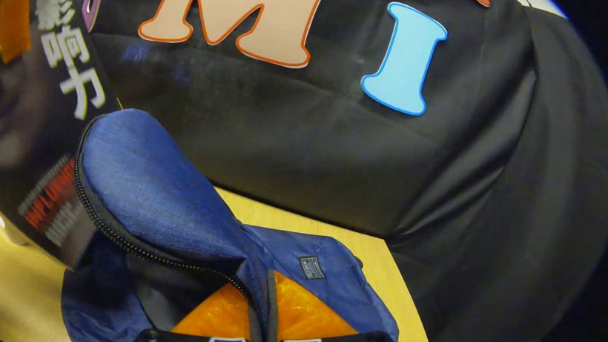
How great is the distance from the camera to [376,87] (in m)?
0.44

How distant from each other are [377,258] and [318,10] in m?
0.60

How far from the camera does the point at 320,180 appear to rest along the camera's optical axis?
0.50 meters

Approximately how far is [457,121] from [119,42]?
2.641 feet

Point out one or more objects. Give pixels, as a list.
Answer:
- schoolbag [149, 189]

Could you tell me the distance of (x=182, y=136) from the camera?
1.465ft

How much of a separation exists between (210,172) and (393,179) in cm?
41.0

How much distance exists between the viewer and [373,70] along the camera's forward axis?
424 millimetres

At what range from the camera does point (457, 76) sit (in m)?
0.43

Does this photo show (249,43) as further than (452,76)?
No

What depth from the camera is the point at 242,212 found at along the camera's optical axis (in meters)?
0.45

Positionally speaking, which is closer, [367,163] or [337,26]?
[337,26]

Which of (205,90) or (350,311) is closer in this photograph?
(350,311)

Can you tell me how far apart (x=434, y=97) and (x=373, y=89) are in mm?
154

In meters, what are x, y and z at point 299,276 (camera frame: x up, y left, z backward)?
(-0.136, 0.001, -0.246)

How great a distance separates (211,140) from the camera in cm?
45.5

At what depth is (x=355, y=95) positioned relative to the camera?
44.1cm

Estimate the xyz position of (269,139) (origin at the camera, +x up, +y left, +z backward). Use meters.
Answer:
(0.071, 0.068, -0.464)
